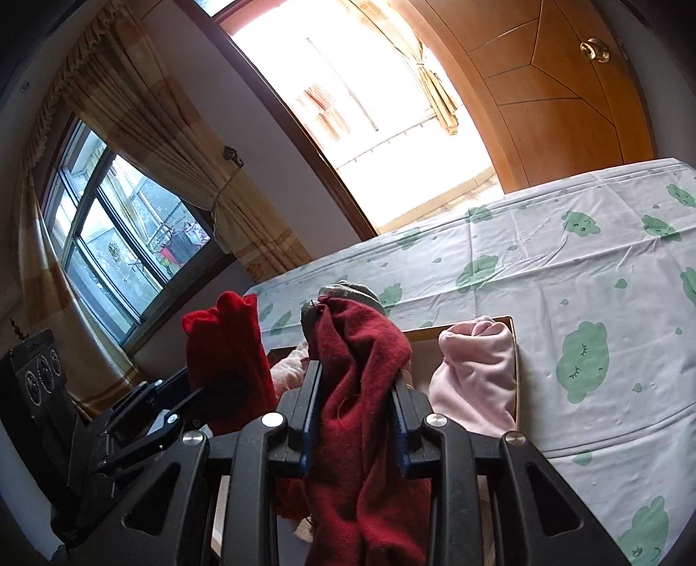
### Which is the far one, pixel <199, 133> or the bed at <566, 244>? Reply in plain English.
Pixel <199, 133> is the farther one.

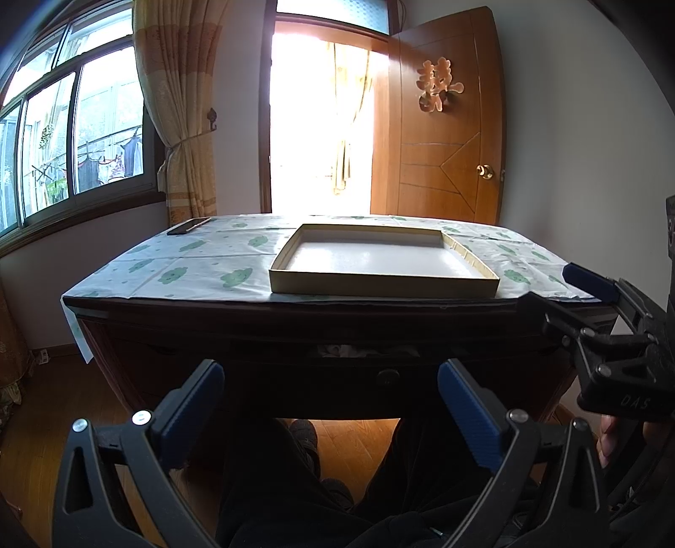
### Which is the far one, the phone at <187, 226> or the shallow tray at <379, 290>? Reply in plain English.
The phone is the farther one.

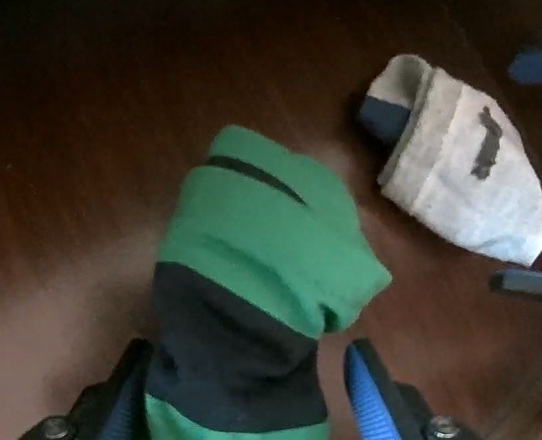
### Which is the far one, pixel <244, 87> or pixel <22, 281>? Reply in plain English.
Pixel <244, 87> is the farther one.

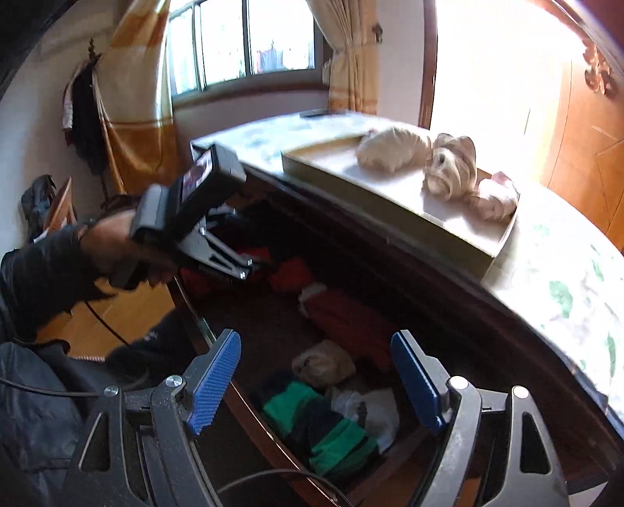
### Which is the far one, the beige roll at <324, 365> or pixel <323, 94>? Reply in plain English.
Pixel <323, 94> is the farther one.

